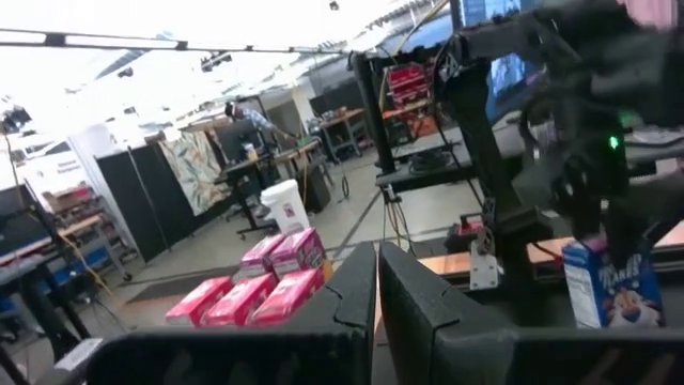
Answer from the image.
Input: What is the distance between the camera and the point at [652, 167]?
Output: 0.81 m
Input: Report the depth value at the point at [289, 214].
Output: 3.92 m
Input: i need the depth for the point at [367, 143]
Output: 5.81 m
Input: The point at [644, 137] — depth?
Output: 0.90 m
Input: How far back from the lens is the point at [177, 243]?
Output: 5.04 m
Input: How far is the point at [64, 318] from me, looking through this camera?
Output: 3.12 m
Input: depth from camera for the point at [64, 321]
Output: 3.12 m
